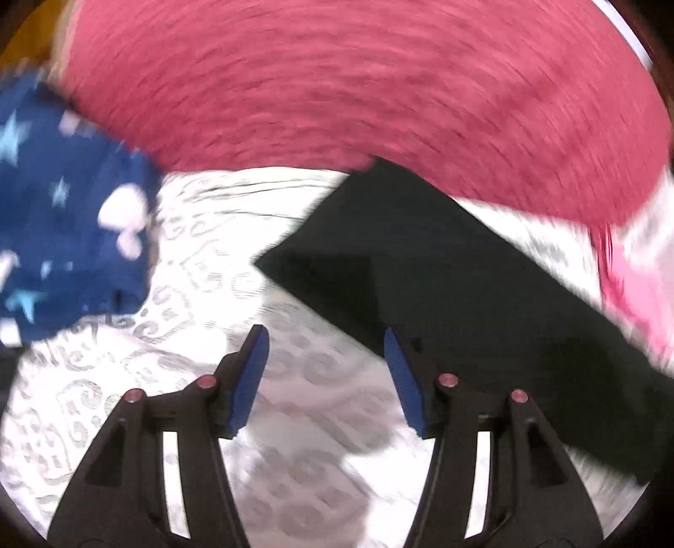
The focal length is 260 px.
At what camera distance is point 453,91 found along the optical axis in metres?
0.184

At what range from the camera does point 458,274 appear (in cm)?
20.9

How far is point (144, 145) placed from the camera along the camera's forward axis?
257 mm

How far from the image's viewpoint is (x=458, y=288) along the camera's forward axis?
0.667ft

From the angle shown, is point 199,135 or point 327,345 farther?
point 199,135

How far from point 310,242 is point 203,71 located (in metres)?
0.224

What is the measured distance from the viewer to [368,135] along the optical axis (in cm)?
23.6

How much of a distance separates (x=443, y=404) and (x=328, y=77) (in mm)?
265

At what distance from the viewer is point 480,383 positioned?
6.43 inches

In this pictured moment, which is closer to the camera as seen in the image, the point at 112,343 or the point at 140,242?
the point at 112,343

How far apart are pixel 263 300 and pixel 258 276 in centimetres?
2.2

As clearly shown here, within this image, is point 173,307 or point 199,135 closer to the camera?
point 173,307

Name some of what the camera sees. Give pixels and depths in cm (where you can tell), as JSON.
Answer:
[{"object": "blue star-print cloth", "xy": [63, 211]}, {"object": "white patterned bedspread", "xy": [202, 295]}, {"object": "black pants", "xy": [421, 270], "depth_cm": 21.0}]

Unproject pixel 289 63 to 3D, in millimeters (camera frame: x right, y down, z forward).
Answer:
(-40, -198, 187)

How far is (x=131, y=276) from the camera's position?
0.161 meters

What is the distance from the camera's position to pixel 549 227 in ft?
0.794

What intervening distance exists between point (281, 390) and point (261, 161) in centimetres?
23.7

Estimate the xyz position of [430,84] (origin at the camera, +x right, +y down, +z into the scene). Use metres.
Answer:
(0.095, -0.176, 0.186)
